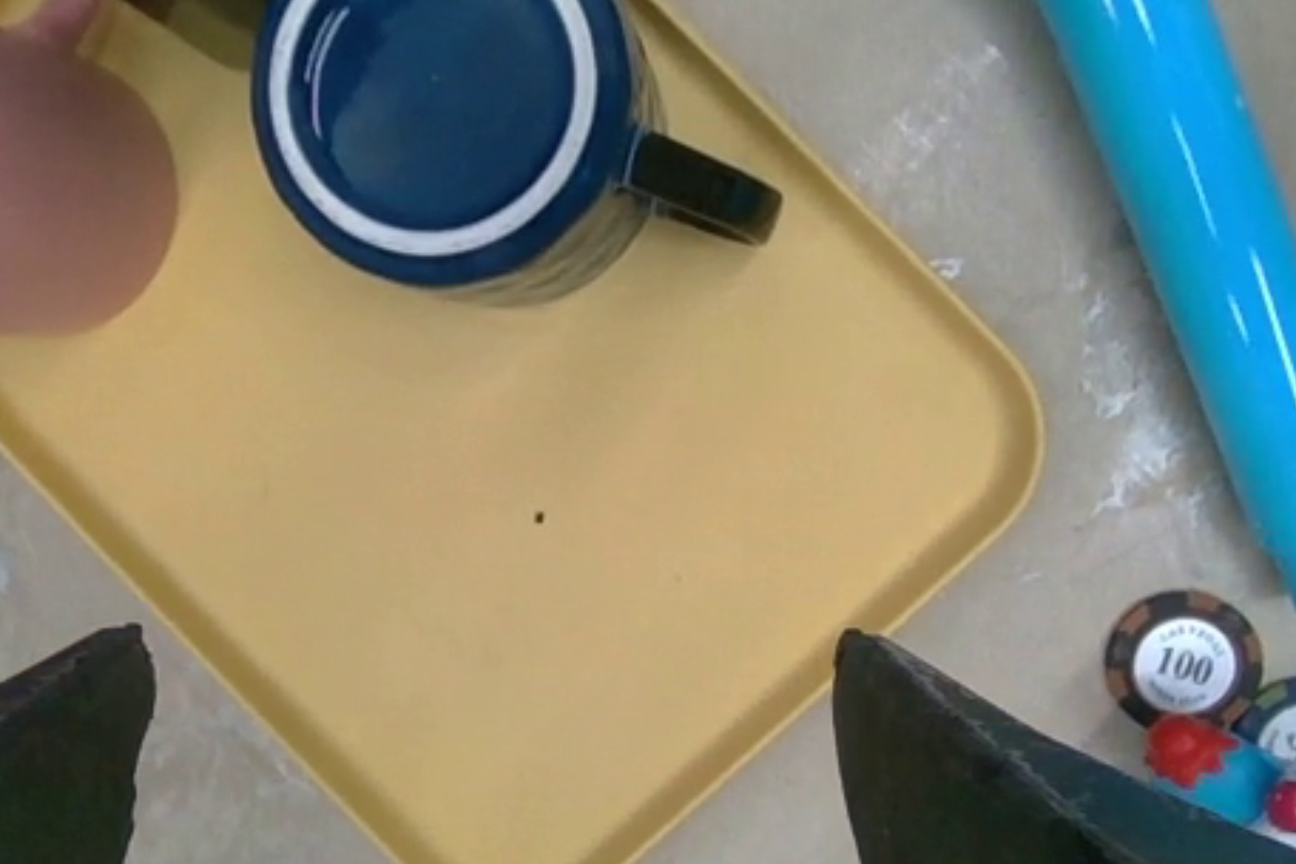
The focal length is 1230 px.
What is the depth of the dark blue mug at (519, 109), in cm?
25.5
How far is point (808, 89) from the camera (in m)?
0.33
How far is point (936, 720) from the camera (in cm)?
11.0
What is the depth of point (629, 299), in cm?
33.6
